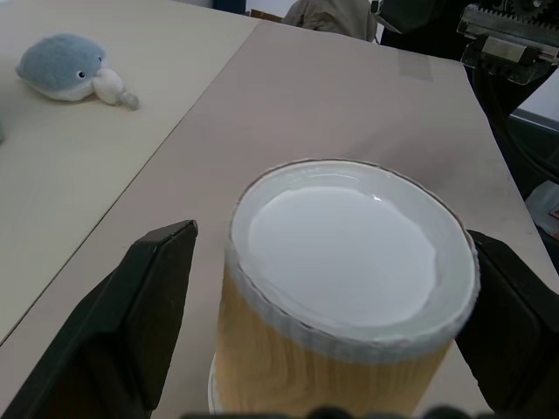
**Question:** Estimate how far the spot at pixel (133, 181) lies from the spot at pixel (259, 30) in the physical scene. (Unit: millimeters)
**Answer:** 470 mm

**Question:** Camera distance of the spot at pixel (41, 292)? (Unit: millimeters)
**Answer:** 227 mm

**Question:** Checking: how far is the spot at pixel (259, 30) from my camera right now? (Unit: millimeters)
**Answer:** 650 mm

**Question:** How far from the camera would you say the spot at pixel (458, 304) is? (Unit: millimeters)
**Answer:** 68 mm

